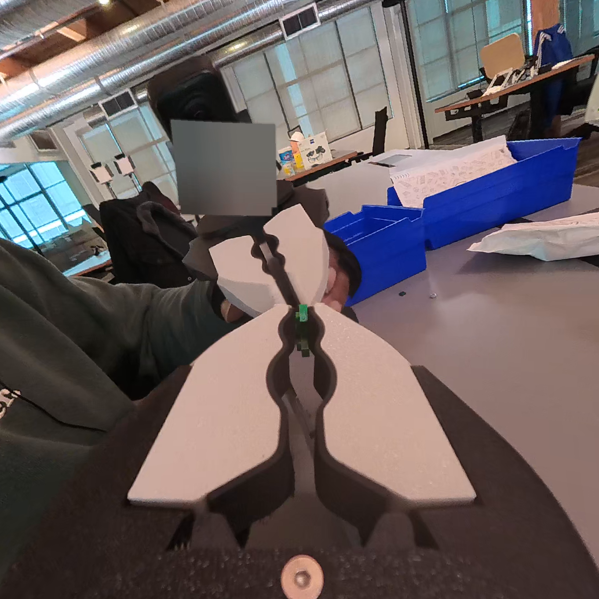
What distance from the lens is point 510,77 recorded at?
9.677 ft

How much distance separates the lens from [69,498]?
0.199ft

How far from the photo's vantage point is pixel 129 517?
0.189 ft

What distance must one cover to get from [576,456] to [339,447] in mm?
271

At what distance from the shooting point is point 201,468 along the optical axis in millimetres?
66

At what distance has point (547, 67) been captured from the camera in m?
2.992

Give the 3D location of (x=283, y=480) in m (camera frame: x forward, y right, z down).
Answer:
(0.072, -0.003, 0.040)

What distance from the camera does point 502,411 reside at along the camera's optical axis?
29.9cm

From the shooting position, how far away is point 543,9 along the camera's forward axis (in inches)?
145.15

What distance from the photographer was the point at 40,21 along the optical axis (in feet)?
10.829

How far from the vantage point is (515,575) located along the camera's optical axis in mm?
49

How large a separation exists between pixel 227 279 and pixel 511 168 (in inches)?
25.04

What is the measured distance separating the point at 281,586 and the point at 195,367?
5.9 centimetres

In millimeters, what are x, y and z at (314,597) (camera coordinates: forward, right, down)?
(45, 2, 42)

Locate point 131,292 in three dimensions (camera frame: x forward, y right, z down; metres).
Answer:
(0.465, -0.218, -0.002)
